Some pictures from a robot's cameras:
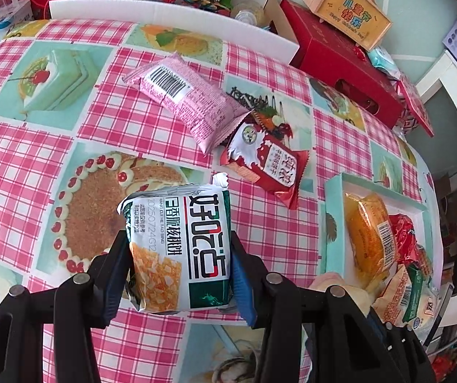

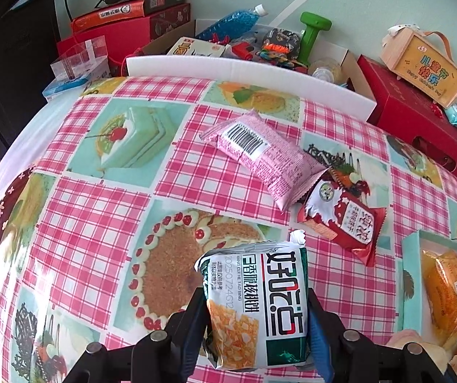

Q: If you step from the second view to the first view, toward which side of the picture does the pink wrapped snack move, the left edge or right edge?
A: left edge
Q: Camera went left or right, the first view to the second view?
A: left
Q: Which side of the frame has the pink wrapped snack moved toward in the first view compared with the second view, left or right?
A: left
